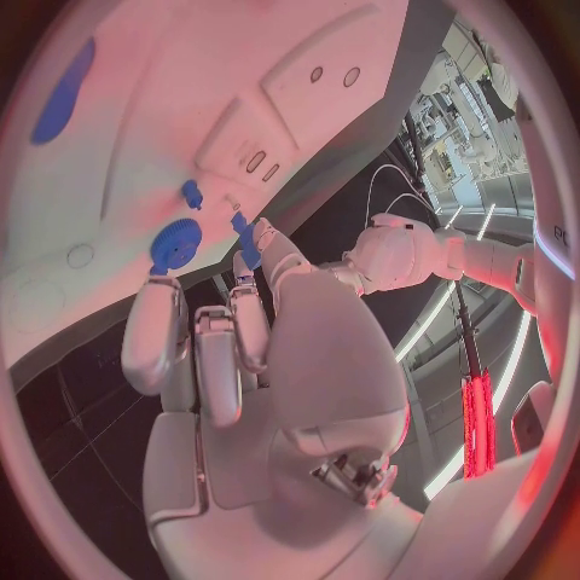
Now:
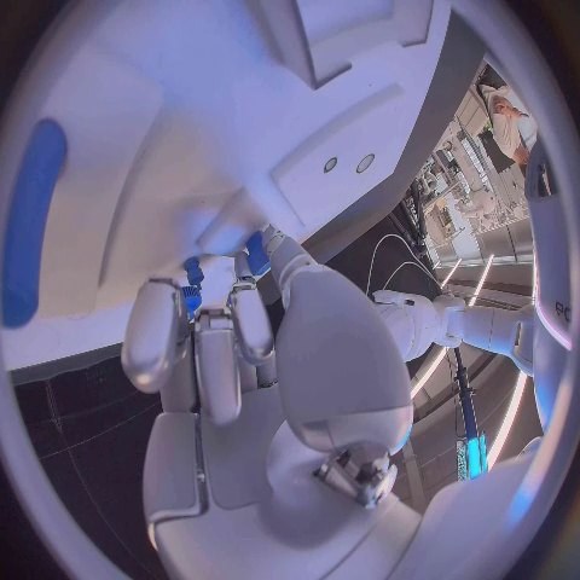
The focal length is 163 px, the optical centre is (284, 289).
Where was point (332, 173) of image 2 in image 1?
[319, 84]
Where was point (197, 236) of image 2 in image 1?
[194, 153]
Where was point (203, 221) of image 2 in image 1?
[199, 135]
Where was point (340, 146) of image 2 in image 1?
[323, 57]
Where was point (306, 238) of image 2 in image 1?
[301, 165]
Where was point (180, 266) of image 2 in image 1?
[179, 191]
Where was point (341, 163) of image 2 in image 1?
[327, 74]
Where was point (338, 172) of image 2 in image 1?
[325, 83]
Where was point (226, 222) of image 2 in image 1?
[221, 136]
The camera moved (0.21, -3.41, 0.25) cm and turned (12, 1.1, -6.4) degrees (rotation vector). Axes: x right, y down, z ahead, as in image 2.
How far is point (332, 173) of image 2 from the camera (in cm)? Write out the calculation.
In image 1: (319, 84)
Lens distortion: too large to triangulate
Estimated depth: about 11.9 cm
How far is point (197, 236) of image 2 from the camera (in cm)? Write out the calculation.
In image 1: (194, 153)
Lens distortion: too large to triangulate
Estimated depth: about 10.0 cm
